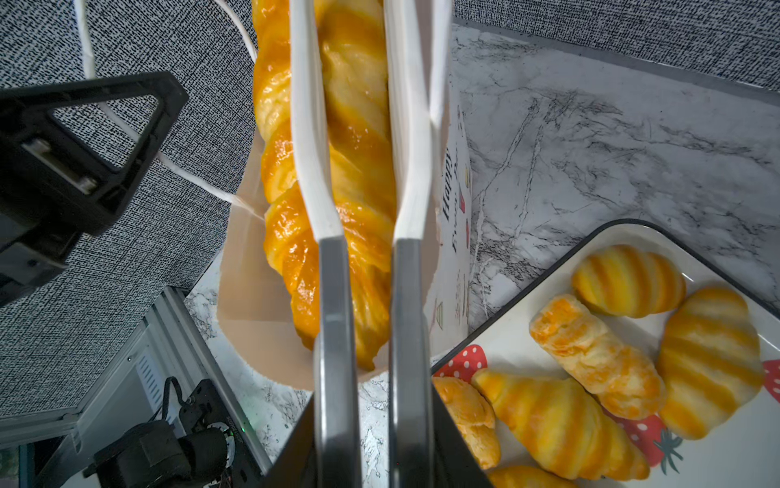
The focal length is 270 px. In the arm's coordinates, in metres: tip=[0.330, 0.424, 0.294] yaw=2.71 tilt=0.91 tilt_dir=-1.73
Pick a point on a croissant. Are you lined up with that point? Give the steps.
Croissant: at (578, 444)
Going straight down, the gripper lands at: (459, 370)
Offset right in the picture ~ 0.099 m
Offset up in the picture ~ -0.053 m
Picture right, in the arm's axes = (cos(yaw), sin(yaw)) = (cos(2.71), sin(2.71)) = (-0.908, 0.418)
Picture up, in the arm's axes = (-sin(yaw), cos(yaw)) = (-0.418, -0.908)
Move = offset right * picture right + offset up * picture up = 0.099 * (-0.908, 0.418) + (-0.053) * (-0.418, -0.908) = (-0.068, 0.090) m
New position = tip + move = (0.330, 0.424) + (-0.068, 0.090) = (0.262, 0.514) m
Length of the move = sqrt((-0.068)**2 + 0.090**2) = 0.113 m
Lined up (within 0.02 m)? 0.113 >= 0.02, so no
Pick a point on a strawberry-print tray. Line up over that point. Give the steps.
Strawberry-print tray: at (705, 461)
Going straight down, the gripper lands at: (459, 370)
Offset right in the picture ~ 0.206 m
Offset up in the picture ~ -0.066 m
Picture right, in the arm's axes = (cos(yaw), sin(yaw)) = (cos(2.71), sin(2.71)) = (-0.908, 0.418)
Picture up, in the arm's axes = (-sin(yaw), cos(yaw)) = (-0.418, -0.908)
Move = offset right * picture right + offset up * picture up = 0.206 * (-0.908, 0.418) + (-0.066) * (-0.418, -0.908) = (-0.159, 0.146) m
New position = tip + move = (0.330, 0.424) + (-0.159, 0.146) = (0.171, 0.570) m
Length of the move = sqrt((-0.159)**2 + 0.146**2) = 0.216 m
Already lined up (within 0.02 m)? 0.216 >= 0.02, so no
